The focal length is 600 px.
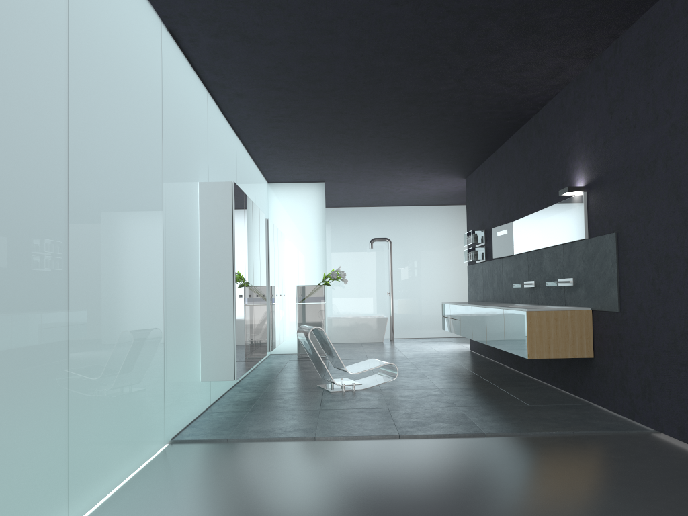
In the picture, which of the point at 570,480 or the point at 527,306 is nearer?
the point at 570,480

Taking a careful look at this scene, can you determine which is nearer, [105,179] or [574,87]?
[105,179]

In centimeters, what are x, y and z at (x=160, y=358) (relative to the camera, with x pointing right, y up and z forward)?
(-158, -76, 515)

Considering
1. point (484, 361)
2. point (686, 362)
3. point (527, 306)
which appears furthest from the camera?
point (484, 361)

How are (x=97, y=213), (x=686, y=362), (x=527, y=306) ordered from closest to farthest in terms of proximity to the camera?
(x=97, y=213) < (x=686, y=362) < (x=527, y=306)

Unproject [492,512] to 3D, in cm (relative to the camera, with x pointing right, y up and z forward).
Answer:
(88, -143, 352)

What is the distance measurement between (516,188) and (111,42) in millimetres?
6848

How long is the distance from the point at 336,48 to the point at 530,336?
373 centimetres

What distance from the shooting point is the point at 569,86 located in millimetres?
7207

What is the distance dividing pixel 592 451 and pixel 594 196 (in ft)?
9.78

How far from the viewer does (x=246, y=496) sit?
3.89 metres

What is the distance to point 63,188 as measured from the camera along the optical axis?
3.39m

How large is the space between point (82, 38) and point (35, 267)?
61.2 inches

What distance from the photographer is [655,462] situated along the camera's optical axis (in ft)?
14.7

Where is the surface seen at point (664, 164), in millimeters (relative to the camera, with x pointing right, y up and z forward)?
(2766, 920, 5136)

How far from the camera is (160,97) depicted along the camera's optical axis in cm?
528

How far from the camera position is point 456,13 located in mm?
5340

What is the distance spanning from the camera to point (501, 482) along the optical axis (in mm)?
4071

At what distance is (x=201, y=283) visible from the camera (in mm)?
6616

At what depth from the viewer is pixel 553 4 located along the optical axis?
5.21 m

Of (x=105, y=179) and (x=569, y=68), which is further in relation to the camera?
(x=569, y=68)

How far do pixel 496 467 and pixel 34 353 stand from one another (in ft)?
10.5

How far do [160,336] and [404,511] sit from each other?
2.67 meters
